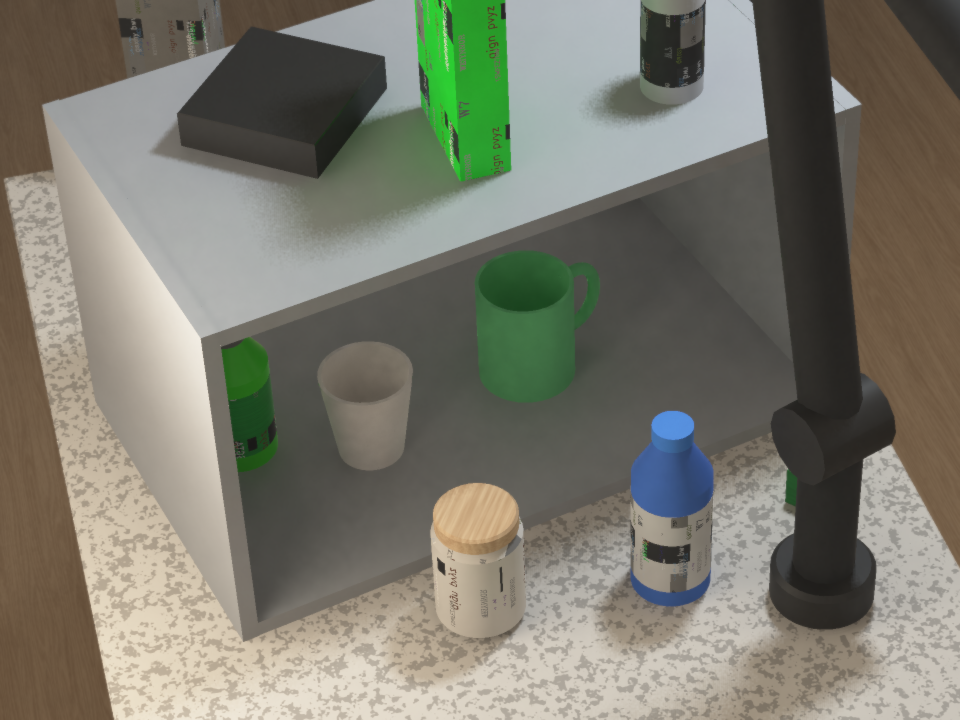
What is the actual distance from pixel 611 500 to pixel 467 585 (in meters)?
0.189

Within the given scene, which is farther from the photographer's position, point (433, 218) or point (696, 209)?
point (696, 209)

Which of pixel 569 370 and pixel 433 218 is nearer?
pixel 433 218

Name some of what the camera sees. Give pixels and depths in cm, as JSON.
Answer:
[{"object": "mug", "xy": [529, 323], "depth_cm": 205.8}, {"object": "box", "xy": [283, 102], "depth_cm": 189.7}]

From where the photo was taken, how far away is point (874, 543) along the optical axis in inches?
78.81

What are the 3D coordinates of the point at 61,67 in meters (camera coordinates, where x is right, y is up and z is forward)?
(-0.622, 0.435, 3.962)

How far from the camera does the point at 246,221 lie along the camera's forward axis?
1.845 m

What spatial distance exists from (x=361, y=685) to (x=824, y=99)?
1.790 ft

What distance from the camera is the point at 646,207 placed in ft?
7.522

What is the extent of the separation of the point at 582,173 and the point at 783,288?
11.73 inches

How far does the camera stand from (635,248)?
2.252m

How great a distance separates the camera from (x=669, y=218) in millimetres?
2260

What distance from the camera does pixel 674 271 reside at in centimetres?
222.7

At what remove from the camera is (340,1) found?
4066 mm

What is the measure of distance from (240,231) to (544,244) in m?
0.477

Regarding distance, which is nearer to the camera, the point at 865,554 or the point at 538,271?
the point at 865,554

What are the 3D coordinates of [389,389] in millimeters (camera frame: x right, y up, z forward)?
(-70, -23, 2071)

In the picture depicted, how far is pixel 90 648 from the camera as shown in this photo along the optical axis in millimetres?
3088
